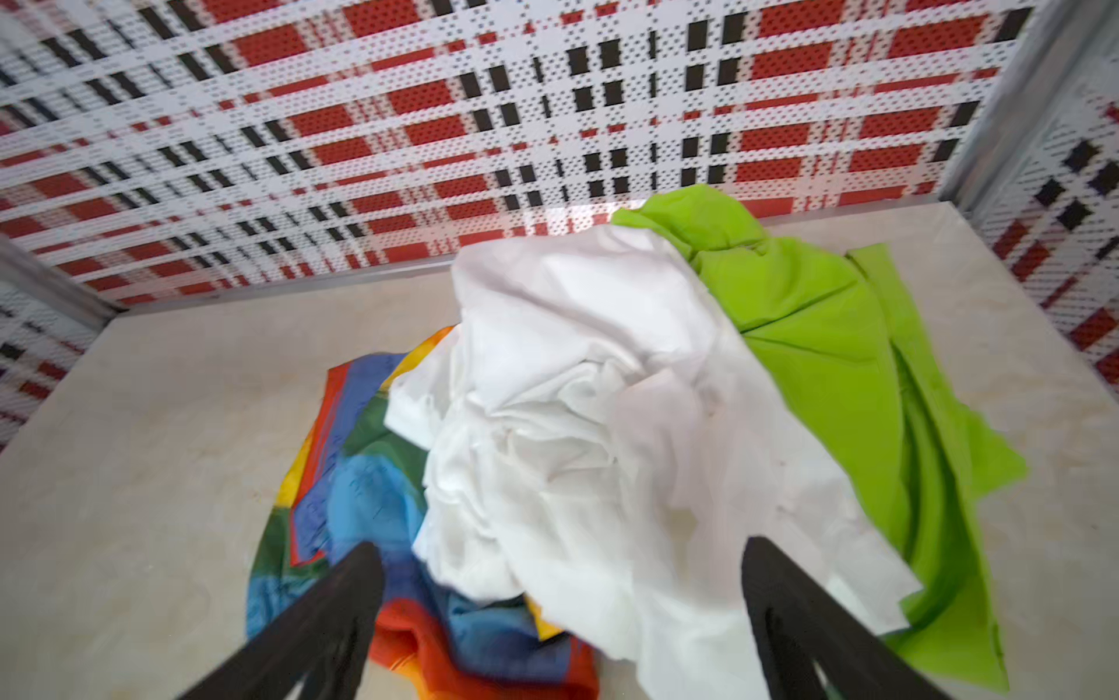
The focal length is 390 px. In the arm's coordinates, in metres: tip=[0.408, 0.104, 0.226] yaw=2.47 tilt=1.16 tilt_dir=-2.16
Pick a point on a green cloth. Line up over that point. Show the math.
Green cloth: at (822, 312)
Where the gripper would land: (612, 627)
Error right in the picture ≈ 0.140 m
Error up in the picture ≈ 0.138 m
Picture right, in the arm's axes = (cos(yaw), sin(yaw)) = (cos(2.47), sin(2.47)) = (-0.783, 0.622)
Picture up, in the arm's axes = (-sin(yaw), cos(yaw)) = (-0.622, -0.783)
Move = error right · picture right + error up · picture up = 0.140 · (-0.783, 0.622) + 0.138 · (-0.622, -0.783) = (-0.195, -0.021) m
Target = tip + move = (0.408, 0.104) + (-0.195, -0.021) = (0.213, 0.083) m
Length of the move = √((-0.195)² + (-0.021)²) = 0.196 m
Lined up before the move (within 0.02 m)? 0.196 ≥ 0.02, so no
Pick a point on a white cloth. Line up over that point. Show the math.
White cloth: at (596, 412)
Where the gripper would land: (612, 627)
Error right in the picture ≈ 0.003 m
Error up in the picture ≈ 0.092 m
Picture right, in the arm's axes = (cos(yaw), sin(yaw)) = (cos(2.47), sin(2.47)) = (-0.783, 0.622)
Picture up, in the arm's axes = (-sin(yaw), cos(yaw)) = (-0.622, -0.783)
Move = error right · picture right + error up · picture up = 0.003 · (-0.783, 0.622) + 0.092 · (-0.622, -0.783) = (-0.060, -0.070) m
Target = tip + move = (0.408, 0.104) + (-0.060, -0.070) = (0.348, 0.034) m
Length of the move = √((-0.060)² + (-0.070)²) = 0.092 m
Lined up before the move (within 0.02 m)? 0.092 ≥ 0.02, so no
